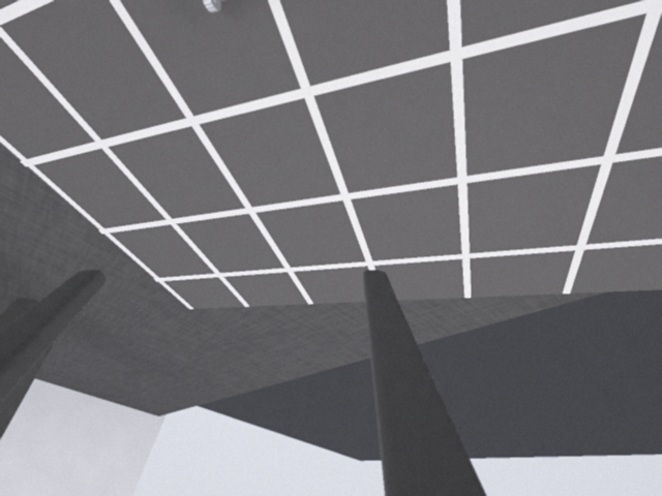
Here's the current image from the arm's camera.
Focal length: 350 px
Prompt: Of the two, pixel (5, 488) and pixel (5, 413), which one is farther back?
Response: pixel (5, 488)

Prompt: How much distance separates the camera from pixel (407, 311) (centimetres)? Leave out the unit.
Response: 25.0

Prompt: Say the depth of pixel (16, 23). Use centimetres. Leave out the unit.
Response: 13.1

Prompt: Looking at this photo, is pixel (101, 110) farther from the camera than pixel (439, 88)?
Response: yes

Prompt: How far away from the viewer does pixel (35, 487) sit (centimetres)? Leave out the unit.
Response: 53.5

